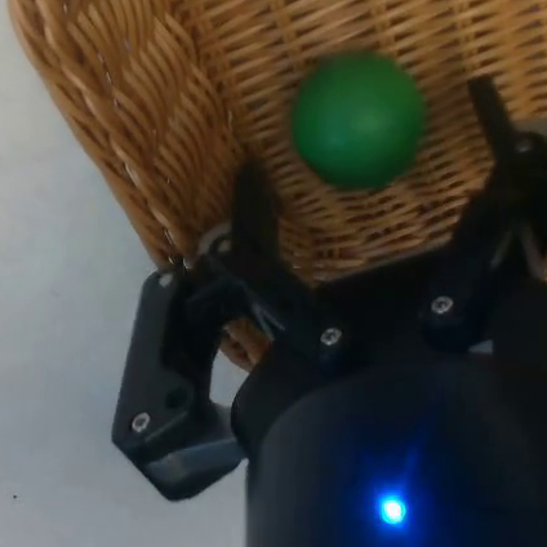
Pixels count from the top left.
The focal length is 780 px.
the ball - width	1.6 in
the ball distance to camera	9.1 in
